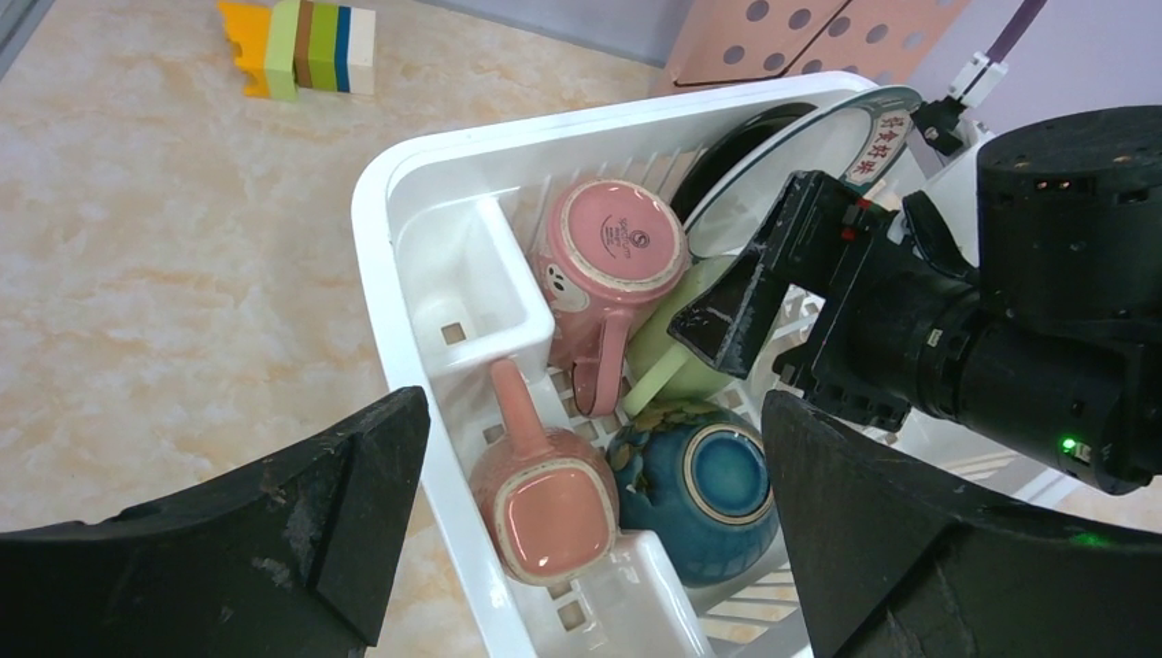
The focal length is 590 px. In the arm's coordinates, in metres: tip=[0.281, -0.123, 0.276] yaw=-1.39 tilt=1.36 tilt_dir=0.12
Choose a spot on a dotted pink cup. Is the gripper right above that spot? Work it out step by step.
Dotted pink cup: at (611, 261)
Going straight down, the gripper lands at: (509, 499)
Offset right in the picture ≈ 0.051 m
Offset up in the picture ≈ 0.137 m
Picture right, in the arm's axes = (cos(yaw), sin(yaw)) = (cos(-1.39), sin(-1.39)) = (0.180, -0.984)
Picture up, in the arm's axes = (-sin(yaw), cos(yaw)) = (0.984, 0.180)
Move = offset right × picture right + offset up × picture up = 0.051 × (0.180, -0.984) + 0.137 × (0.984, 0.180) = (0.144, -0.026) m
Goal = tip + move = (0.281, -0.123) + (0.144, -0.026) = (0.425, -0.149) m
Distance to move = √(0.144² + (-0.026)²) = 0.146 m
Lined up (within 0.02 m)? 0.146 ≥ 0.02, so no
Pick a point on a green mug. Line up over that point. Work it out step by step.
Green mug: at (672, 376)
Going straight down, the gripper lands at: (509, 499)
Offset right in the picture ≈ 0.118 m
Offset up in the picture ≈ 0.106 m
Picture right, in the arm's axes = (cos(yaw), sin(yaw)) = (cos(-1.39), sin(-1.39)) = (0.180, -0.984)
Picture up, in the arm's axes = (-sin(yaw), cos(yaw)) = (0.984, 0.180)
Move = offset right × picture right + offset up × picture up = 0.118 × (0.180, -0.984) + 0.106 × (0.984, 0.180) = (0.126, -0.097) m
Goal = tip + move = (0.281, -0.123) + (0.126, -0.097) = (0.407, -0.220) m
Distance to move = √(0.126² + (-0.097)²) = 0.159 m
Already lined up (within 0.02 m)? 0.159 ≥ 0.02, so no
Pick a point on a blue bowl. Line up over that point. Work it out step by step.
Blue bowl: at (684, 455)
Going straight down, the gripper lands at: (509, 499)
Offset right in the picture ≈ 0.113 m
Offset up in the picture ≈ 0.045 m
Picture right, in the arm's axes = (cos(yaw), sin(yaw)) = (cos(-1.39), sin(-1.39)) = (0.180, -0.984)
Picture up, in the arm's axes = (-sin(yaw), cos(yaw)) = (0.984, 0.180)
Move = offset right × picture right + offset up × picture up = 0.113 × (0.180, -0.984) + 0.045 × (0.984, 0.180) = (0.065, -0.103) m
Goal = tip + move = (0.281, -0.123) + (0.065, -0.103) = (0.346, -0.226) m
Distance to move = √(0.065² + (-0.103)²) = 0.122 m
Already lined up (within 0.02 m)? 0.122 ≥ 0.02, so no
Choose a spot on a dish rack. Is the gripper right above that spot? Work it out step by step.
Dish rack: at (458, 191)
Going straight down, the gripper lands at: (509, 499)
Offset right in the picture ≈ -0.037 m
Offset up in the picture ≈ 0.172 m
Picture right, in the arm's axes = (cos(yaw), sin(yaw)) = (cos(-1.39), sin(-1.39)) = (0.180, -0.984)
Picture up, in the arm's axes = (-sin(yaw), cos(yaw)) = (0.984, 0.180)
Move = offset right × picture right + offset up × picture up = -0.037 × (0.180, -0.984) + 0.172 × (0.984, 0.180) = (0.163, 0.067) m
Goal = tip + move = (0.281, -0.123) + (0.163, 0.067) = (0.444, -0.056) m
Distance to move = √(0.163² + 0.067²) = 0.176 m
Lined up (within 0.02 m)? 0.176 ≥ 0.02, so no
